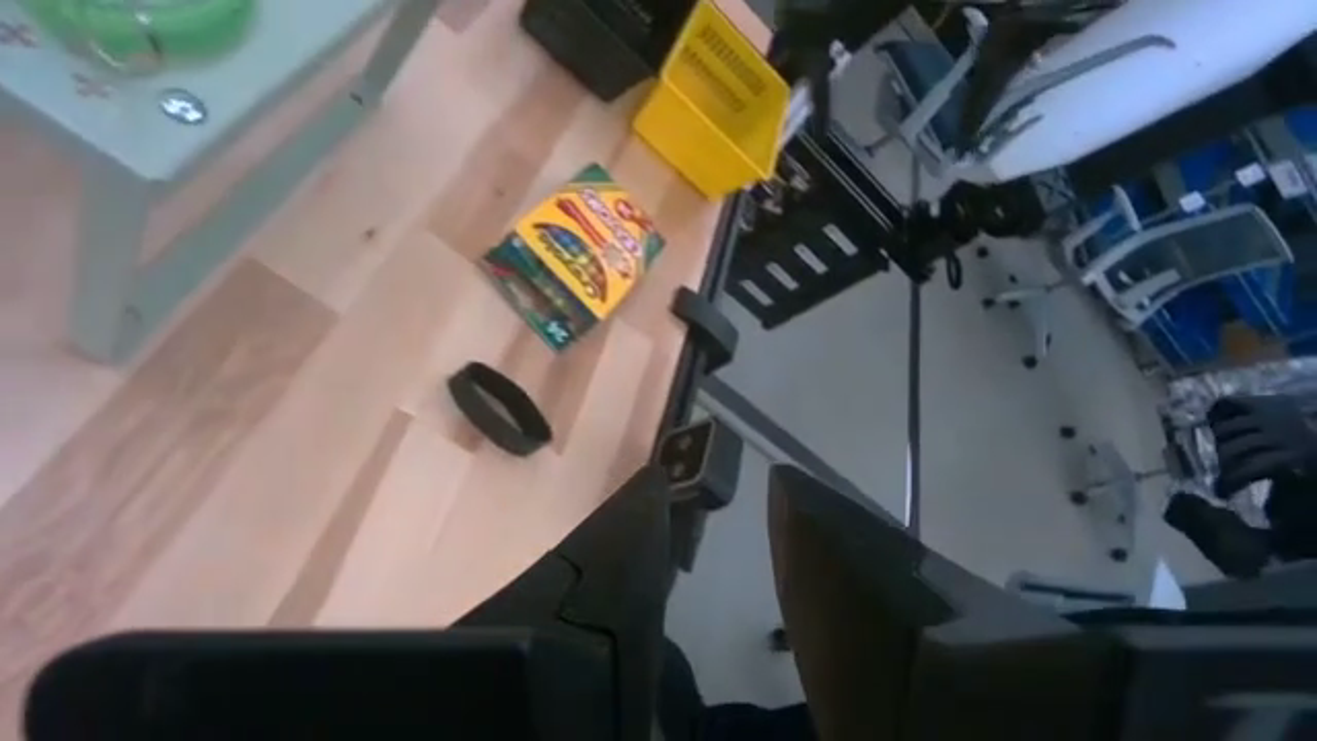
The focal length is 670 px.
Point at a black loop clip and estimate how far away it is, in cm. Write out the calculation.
Pixel: (515, 425)
Edges: (461, 371), (538, 448)
Size in pixels = √((538 − 461)² + (448 − 371)²) = 109 px
True size ≈ 5.4 cm
Depth = focal length × true size ÷ size in pixels = 670 × 5.4 ÷ 109 = 33.2 cm
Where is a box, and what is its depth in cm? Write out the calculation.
Pixel: (564, 266)
Edges: (534, 208), (619, 303)
Size in pixels = √((619 − 534)² + (303 − 208)²) = 127 px
True size ≈ 7.3 cm
Depth = focal length × true size ÷ size in pixels = 670 × 7.3 ÷ 127 = 38.5 cm
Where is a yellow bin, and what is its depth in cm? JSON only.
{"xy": [729, 71], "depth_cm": 59.6}
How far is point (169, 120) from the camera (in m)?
0.160
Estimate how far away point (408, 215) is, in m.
0.359
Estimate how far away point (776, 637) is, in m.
1.602
